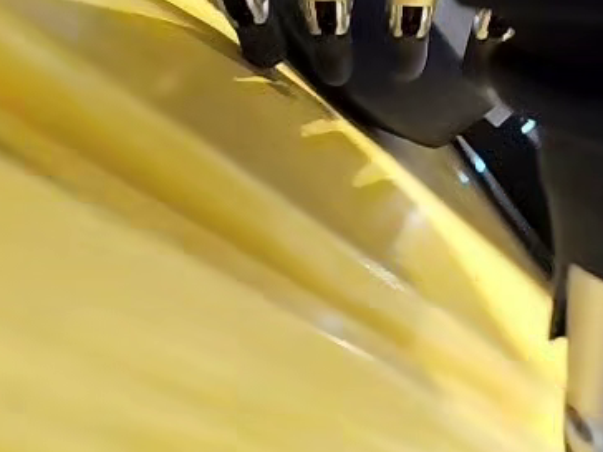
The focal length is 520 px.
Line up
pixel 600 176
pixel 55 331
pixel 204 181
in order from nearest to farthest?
1. pixel 600 176
2. pixel 55 331
3. pixel 204 181

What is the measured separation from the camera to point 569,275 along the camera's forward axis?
2.75 inches

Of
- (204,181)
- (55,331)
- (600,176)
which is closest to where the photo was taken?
(600,176)

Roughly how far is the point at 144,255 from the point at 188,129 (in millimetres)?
34

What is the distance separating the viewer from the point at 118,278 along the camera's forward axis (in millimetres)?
90

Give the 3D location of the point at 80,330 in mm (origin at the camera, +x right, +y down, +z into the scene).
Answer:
(-33, 15, 82)

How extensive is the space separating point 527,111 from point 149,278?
6.8 cm

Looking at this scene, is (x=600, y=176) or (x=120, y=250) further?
(x=120, y=250)

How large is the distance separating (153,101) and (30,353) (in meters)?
0.06

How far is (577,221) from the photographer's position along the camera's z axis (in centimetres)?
6.2

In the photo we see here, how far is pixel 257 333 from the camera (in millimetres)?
106

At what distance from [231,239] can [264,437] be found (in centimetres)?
4.0

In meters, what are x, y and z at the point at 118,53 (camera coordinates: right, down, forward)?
(-0.039, -0.037, 0.114)

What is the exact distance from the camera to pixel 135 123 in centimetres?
11.0

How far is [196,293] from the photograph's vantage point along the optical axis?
10.0 cm

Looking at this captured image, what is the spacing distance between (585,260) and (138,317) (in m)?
0.07

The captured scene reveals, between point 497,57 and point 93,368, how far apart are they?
0.236 feet

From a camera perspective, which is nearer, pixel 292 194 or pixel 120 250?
pixel 120 250

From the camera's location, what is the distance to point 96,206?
94mm

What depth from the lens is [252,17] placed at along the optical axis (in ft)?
0.44

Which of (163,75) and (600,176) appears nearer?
(600,176)

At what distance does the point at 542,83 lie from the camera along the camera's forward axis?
0.180 feet

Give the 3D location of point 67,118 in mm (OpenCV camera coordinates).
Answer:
(-43, -20, 101)
